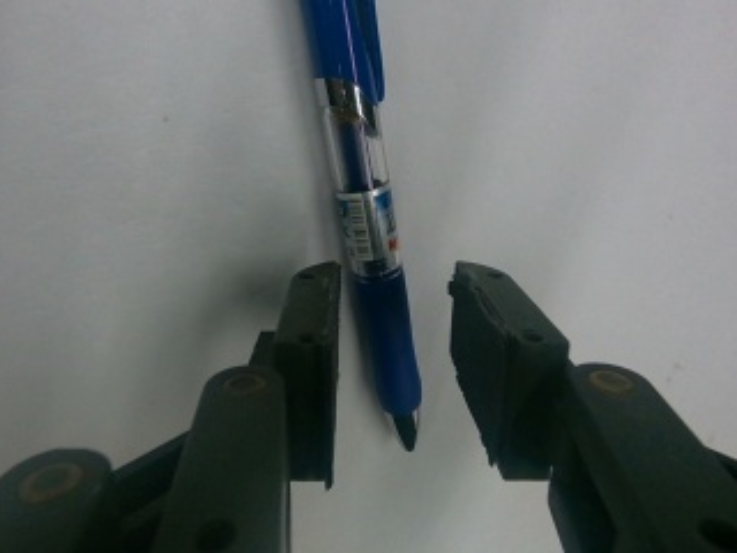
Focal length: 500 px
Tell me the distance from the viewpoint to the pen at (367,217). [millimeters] 109 mm
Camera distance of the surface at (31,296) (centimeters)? 9.6 cm
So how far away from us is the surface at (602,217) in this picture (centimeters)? 13.9 cm
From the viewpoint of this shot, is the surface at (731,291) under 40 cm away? yes
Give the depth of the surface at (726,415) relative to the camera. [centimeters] 19.4 cm
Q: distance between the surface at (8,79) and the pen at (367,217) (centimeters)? 7.0 cm
